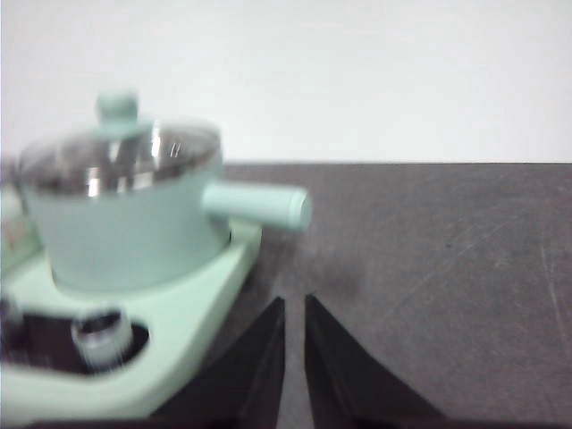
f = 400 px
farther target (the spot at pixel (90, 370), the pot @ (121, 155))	The pot @ (121, 155).
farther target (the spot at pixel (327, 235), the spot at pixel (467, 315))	The spot at pixel (327, 235).
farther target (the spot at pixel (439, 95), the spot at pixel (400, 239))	The spot at pixel (439, 95).
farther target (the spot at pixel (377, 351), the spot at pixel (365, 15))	The spot at pixel (365, 15).
